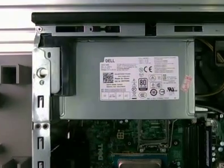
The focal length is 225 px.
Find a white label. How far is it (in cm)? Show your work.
Pixel: (127, 86)
Endpoints: (99, 79), (179, 77)
Apparent span = sqrt((179 - 99)^2 + (79 - 77)^2) = 80 px
Physical span: about 7.8 cm
Depth = focal length * physical span / apparent span = 225 * 7.8 / 80 = 21.9 cm
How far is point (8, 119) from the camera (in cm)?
37.1
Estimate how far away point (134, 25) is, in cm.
21.2
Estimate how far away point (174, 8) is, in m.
0.384
